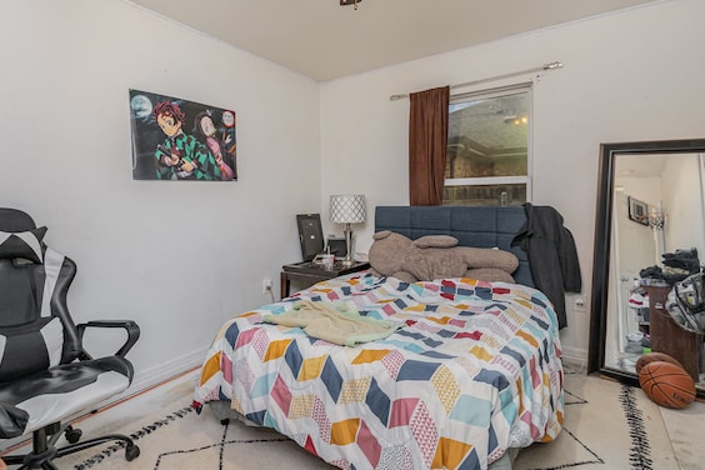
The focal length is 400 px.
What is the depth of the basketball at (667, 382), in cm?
236.5
